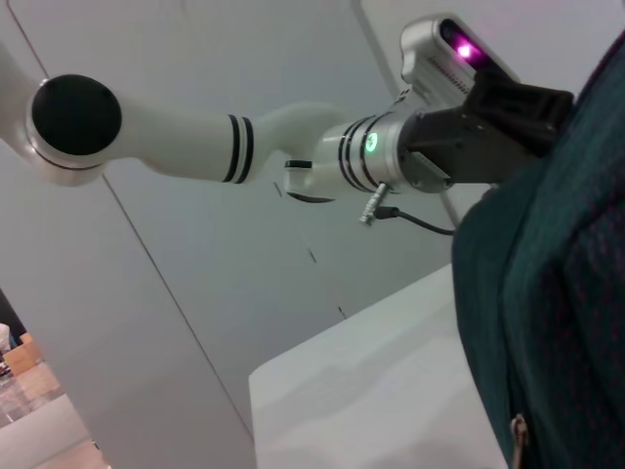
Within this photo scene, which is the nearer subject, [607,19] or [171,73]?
[607,19]

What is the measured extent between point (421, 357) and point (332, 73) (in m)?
1.097

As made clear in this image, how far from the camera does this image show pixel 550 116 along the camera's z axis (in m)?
0.246

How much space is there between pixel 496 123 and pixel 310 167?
228mm

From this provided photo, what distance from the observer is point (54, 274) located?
5.080 feet

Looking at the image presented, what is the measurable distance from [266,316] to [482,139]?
1.445 metres

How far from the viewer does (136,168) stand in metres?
1.541

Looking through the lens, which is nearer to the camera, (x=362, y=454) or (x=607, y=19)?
(x=362, y=454)

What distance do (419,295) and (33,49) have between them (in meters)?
1.178

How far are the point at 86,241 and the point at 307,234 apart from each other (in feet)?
1.906

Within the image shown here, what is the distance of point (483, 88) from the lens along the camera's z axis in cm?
26.3

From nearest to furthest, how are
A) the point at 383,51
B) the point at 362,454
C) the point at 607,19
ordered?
the point at 362,454
the point at 607,19
the point at 383,51

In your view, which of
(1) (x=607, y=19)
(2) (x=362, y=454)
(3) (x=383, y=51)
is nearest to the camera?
(2) (x=362, y=454)

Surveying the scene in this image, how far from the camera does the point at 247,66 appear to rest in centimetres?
148.9

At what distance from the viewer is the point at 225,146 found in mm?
455

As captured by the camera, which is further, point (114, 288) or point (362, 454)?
point (114, 288)

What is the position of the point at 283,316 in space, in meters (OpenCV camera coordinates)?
(-0.102, 0.228, 1.685)

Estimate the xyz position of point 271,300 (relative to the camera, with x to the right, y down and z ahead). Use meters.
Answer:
(-0.134, 0.182, 1.671)

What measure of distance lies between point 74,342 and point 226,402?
440 millimetres

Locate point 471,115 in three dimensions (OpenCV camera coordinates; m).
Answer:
(0.068, -0.054, 0.267)

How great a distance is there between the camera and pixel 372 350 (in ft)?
2.050

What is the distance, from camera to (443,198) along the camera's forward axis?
1662 millimetres

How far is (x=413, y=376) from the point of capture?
0.523m
